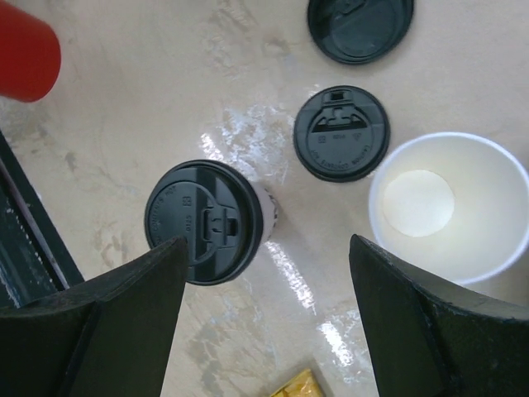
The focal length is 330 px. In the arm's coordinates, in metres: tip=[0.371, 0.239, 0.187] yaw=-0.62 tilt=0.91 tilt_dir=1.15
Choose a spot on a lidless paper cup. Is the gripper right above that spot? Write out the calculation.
Lidless paper cup: at (450, 208)
Spot straight below the gripper: (315, 223)
Gap right in the picture ≈ 0.119 m
Gap up in the picture ≈ 0.015 m
Picture right, in the arm's axes = (cos(yaw), sin(yaw)) = (cos(-0.62), sin(-0.62)) = (0.814, -0.581)
Picture up, in the arm's axes = (-sin(yaw), cos(yaw)) = (0.581, 0.814)
Move = gap right × picture right + gap up × picture up = 0.119 × (0.814, -0.581) + 0.015 × (0.581, 0.814) = (0.106, -0.057) m
New position = tip + move = (0.371, 0.239) + (0.106, -0.057) = (0.477, 0.182) m
Distance to move = √(0.106² + (-0.057)²) = 0.120 m
Lined up (within 0.02 m)? 0.120 ≥ 0.02, so no
